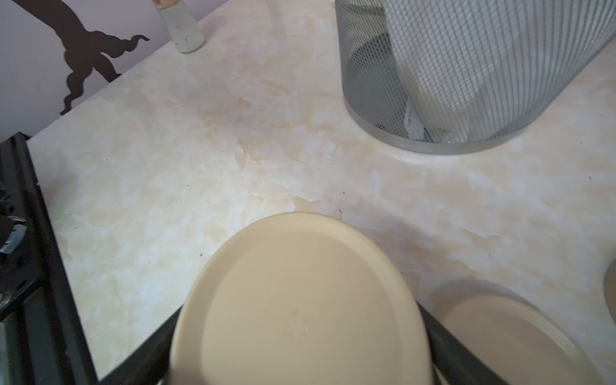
<question>Going by depth from the camera, is the point at (455, 79) the nearer one relative to the point at (488, 221)?</question>
<answer>yes</answer>
<question>Does the point at (535, 146) lie beyond 400mm of the camera?</question>
<answer>no</answer>
<question>How much further from the camera does the point at (104, 253) appear to be than the point at (120, 334)? Reply in plain English.</question>
<answer>It's 49mm deeper.</answer>
<question>Tell me the distance between the camera and the point at (276, 109). Reply in plain English.</question>
<answer>Somewhere near 315mm.</answer>
<question>What is the distance between the camera and the point at (77, 159)? Reply in plain English.</question>
<answer>Estimated at 357mm.</answer>
<question>Taking depth into account, what's the distance between the point at (120, 334) and the point at (276, 109)? Reply in plain English.</question>
<answer>About 291mm.</answer>
<question>What's the spatial distance between the point at (77, 159) and the point at (104, 253)? Reply in plain English.</question>
<answer>Around 210mm, point to point.</answer>
